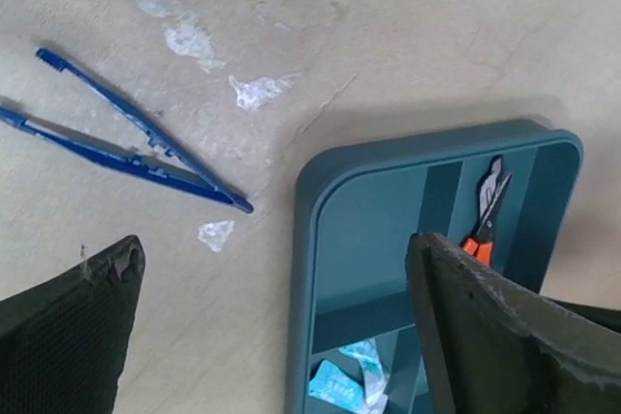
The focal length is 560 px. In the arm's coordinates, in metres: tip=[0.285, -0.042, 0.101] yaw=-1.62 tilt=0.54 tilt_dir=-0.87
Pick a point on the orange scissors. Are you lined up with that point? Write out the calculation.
Orange scissors: pixel (494, 184)
Where the gripper would land: (202, 118)
Gap right in the image ≈ 0.154 m
Gap up in the image ≈ -0.063 m
Image right, in the arm's axes = (cos(yaw), sin(yaw)) = (cos(-1.62), sin(-1.62)) = (-0.049, -0.999)
Image up, in the arm's axes = (-sin(yaw), cos(yaw)) = (0.999, -0.049)
Move = gap right × image right + gap up × image up = 0.154 × (-0.049, -0.999) + (-0.063) × (0.999, -0.049) = (-0.070, -0.151) m
Goal = tip + move = (0.285, -0.042) + (-0.070, -0.151) = (0.215, -0.193) m
Distance to move = √((-0.070)² + (-0.151)²) = 0.166 m
Lined up (within 0.02 m)? 0.166 ≥ 0.02, so no
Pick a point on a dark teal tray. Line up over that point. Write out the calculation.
Dark teal tray: pixel (388, 190)
Where the gripper would land: (202, 118)
Gap right in the image ≈ 0.090 m
Gap up in the image ≈ -0.055 m
Image right, in the arm's axes = (cos(yaw), sin(yaw)) = (cos(-1.62), sin(-1.62)) = (-0.049, -0.999)
Image up, in the arm's axes = (-sin(yaw), cos(yaw)) = (0.999, -0.049)
Move = gap right × image right + gap up × image up = 0.090 × (-0.049, -0.999) + (-0.055) × (0.999, -0.049) = (-0.059, -0.087) m
Goal = tip + move = (0.285, -0.042) + (-0.059, -0.087) = (0.226, -0.129) m
Distance to move = √((-0.059)² + (-0.087)²) = 0.105 m
Lined up before moving (within 0.02 m)? 0.105 ≥ 0.02, so no
